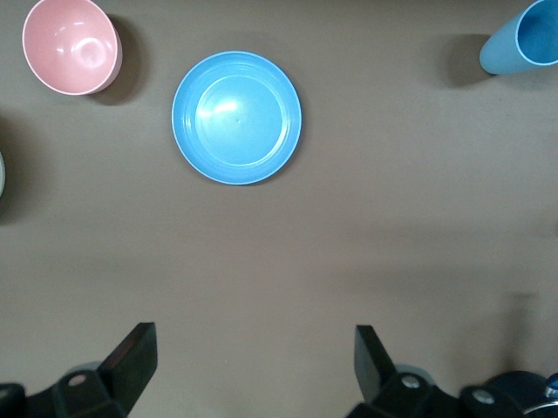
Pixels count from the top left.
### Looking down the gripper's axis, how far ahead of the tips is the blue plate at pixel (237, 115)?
15.2 inches

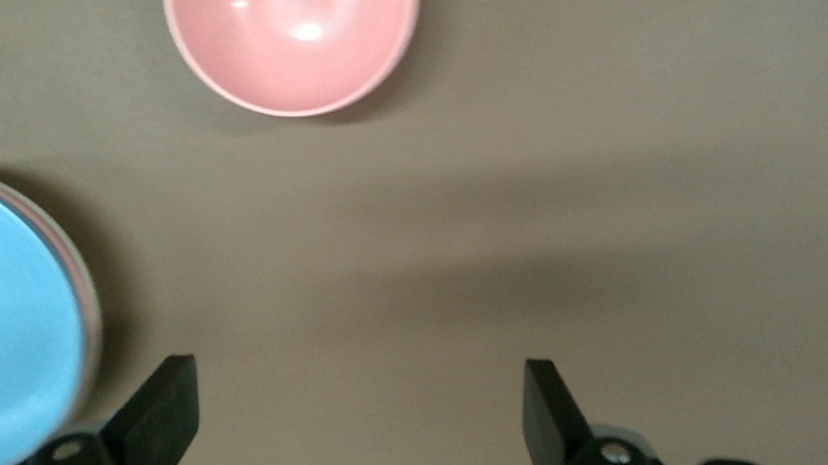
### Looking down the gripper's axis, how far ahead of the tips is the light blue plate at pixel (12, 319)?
7.1 inches

